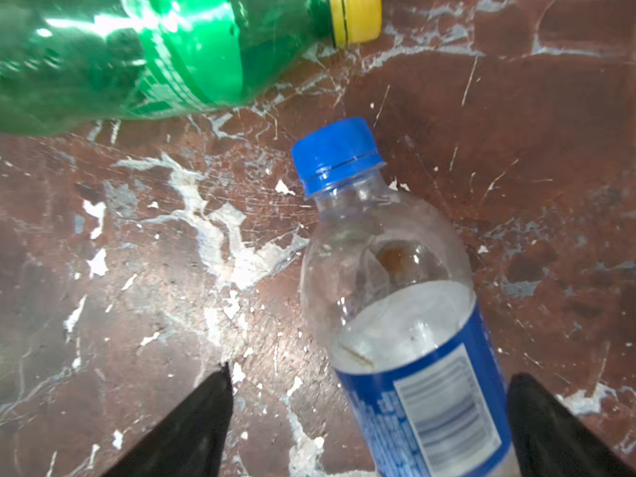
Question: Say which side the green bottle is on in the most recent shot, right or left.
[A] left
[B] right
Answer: [A] left

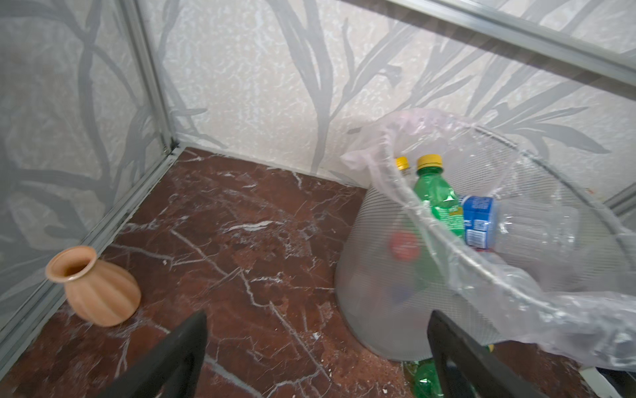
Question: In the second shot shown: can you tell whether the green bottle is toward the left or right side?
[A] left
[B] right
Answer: [B] right

